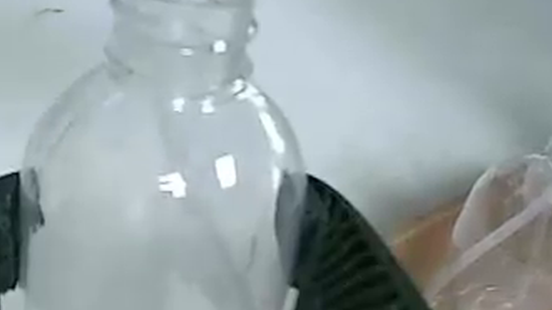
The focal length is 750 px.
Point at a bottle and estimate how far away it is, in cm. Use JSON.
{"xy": [164, 171], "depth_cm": 12.5}
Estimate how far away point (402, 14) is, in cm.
43.2
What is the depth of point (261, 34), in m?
0.398
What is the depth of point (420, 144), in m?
0.342
